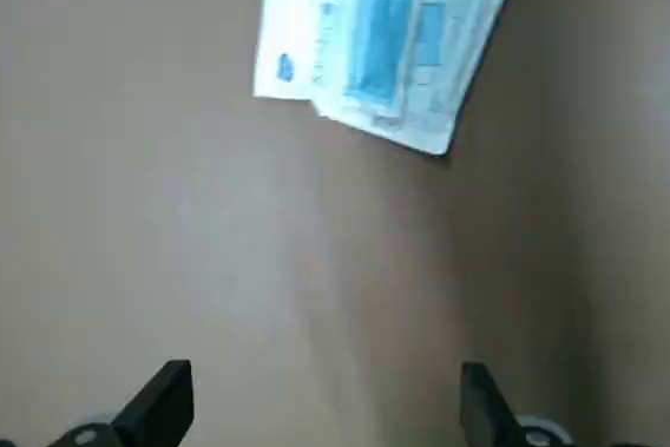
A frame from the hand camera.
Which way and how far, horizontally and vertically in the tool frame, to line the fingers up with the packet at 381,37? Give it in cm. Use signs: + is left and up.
-3.0, 18.8
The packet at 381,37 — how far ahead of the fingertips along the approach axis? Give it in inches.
11.9
